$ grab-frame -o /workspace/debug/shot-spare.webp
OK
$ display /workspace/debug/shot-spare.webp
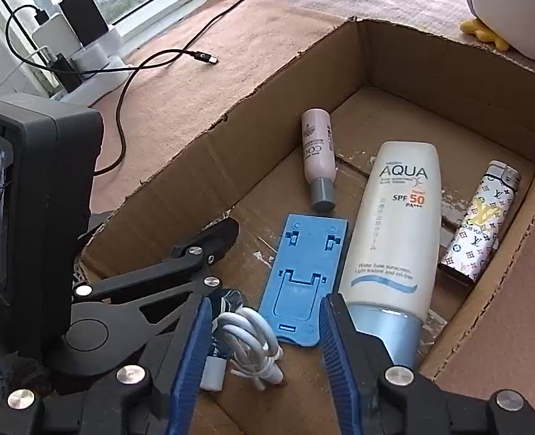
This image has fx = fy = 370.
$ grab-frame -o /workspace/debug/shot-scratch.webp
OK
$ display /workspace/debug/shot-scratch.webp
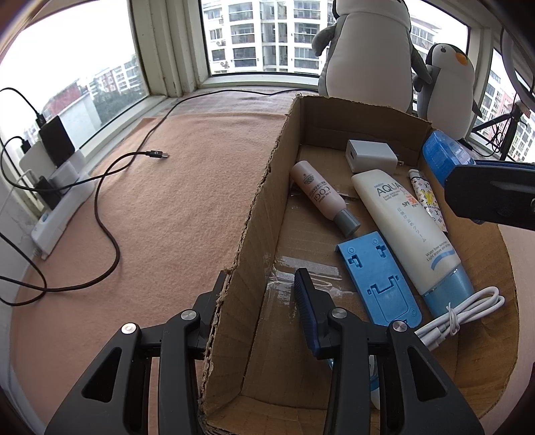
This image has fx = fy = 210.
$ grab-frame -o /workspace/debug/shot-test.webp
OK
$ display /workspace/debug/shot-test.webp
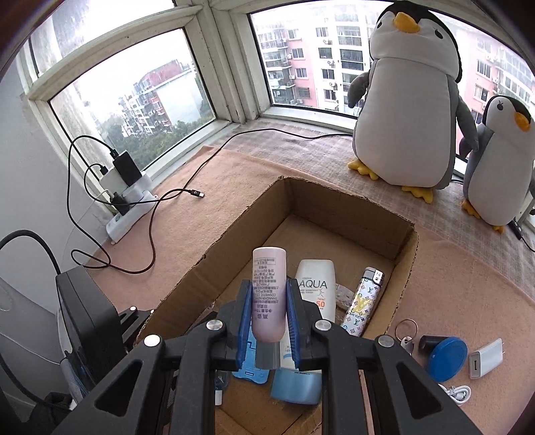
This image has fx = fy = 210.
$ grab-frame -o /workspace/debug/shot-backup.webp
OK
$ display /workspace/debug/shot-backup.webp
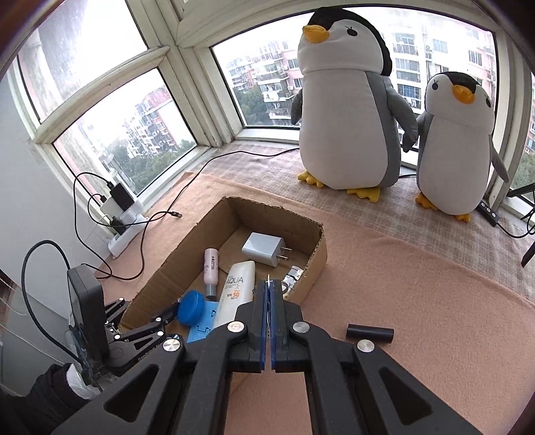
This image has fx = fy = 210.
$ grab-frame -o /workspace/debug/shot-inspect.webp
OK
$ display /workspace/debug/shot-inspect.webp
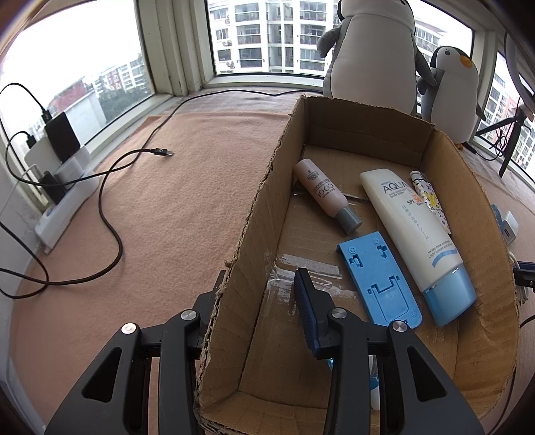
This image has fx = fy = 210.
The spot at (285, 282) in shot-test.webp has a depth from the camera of 12 centimetres.
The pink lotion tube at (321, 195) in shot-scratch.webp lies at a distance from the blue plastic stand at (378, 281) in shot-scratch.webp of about 7 centimetres.
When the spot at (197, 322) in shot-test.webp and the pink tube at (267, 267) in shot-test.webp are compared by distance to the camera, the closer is the pink tube at (267, 267) in shot-test.webp.
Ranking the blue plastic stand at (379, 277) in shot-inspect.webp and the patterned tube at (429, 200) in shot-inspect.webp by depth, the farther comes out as the patterned tube.
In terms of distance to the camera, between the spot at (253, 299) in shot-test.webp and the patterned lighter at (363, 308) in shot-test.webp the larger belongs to the patterned lighter at (363, 308) in shot-test.webp.
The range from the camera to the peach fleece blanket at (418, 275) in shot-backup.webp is 20 centimetres.
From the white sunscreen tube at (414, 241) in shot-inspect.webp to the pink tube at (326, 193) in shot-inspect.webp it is 8 centimetres.
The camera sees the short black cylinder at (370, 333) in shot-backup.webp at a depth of 17 centimetres.
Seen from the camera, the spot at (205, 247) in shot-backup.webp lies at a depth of 30 centimetres.
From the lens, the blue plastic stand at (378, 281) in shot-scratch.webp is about 12 centimetres away.
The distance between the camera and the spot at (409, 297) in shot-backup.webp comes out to 19 centimetres.
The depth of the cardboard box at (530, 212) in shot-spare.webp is 14 centimetres.
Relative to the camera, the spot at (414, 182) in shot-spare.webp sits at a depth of 19 centimetres.
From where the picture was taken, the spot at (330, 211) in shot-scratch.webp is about 15 centimetres away.
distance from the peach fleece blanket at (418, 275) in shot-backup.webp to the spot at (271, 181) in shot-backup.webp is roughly 31 centimetres
